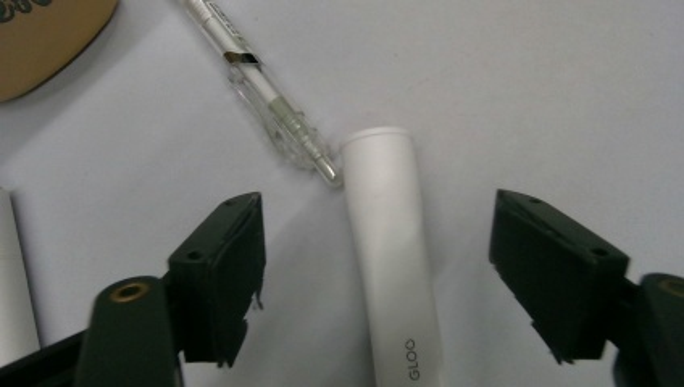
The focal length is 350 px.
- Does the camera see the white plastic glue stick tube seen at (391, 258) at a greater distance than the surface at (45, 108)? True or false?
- False
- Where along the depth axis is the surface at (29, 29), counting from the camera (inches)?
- 4.7 inches
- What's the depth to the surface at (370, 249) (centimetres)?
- 10.2 centimetres
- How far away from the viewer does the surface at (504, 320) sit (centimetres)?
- 11.5 centimetres
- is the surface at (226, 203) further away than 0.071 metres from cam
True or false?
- True
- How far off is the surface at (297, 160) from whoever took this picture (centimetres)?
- 12.6 centimetres
